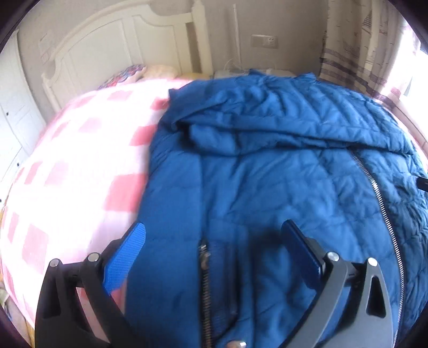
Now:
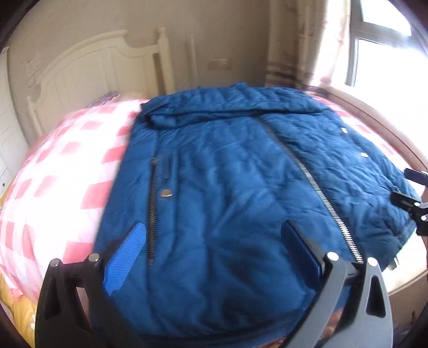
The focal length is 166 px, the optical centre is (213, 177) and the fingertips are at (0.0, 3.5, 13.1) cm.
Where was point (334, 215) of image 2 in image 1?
out of view
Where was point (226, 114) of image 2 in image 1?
[319, 143]
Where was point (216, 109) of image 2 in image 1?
[306, 133]
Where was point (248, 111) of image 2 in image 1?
[348, 142]
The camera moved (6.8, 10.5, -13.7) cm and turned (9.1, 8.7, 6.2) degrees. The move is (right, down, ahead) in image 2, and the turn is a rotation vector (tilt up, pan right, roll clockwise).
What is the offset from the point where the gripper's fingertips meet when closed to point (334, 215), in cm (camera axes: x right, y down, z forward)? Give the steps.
Same point in image 1: out of view, so can't triangulate
Depth ≈ 13.6 cm
Right of the camera ≈ 12.8 cm
Down from the camera ≈ 4.0 cm
Offset = (right, down, depth) - fingertips = (12.8, 4.0, 13.6) - (0.0, 3.5, 13.1) = (12.8, 0.5, 0.5) cm
Would closing now pinch that exact spot? no
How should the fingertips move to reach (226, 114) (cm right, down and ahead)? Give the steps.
Same point in image 1: (319, 143)
Lens distortion: too large to triangulate
Depth ≈ 32.2 cm
Right of the camera ≈ 2.7 cm
Down from the camera ≈ -12.8 cm
Offset = (right, down, depth) - fingertips = (2.7, -12.8, 32.2) - (0.0, 3.5, 13.1) = (2.7, -16.3, 19.1) cm
Would closing now pinch that exact spot? no
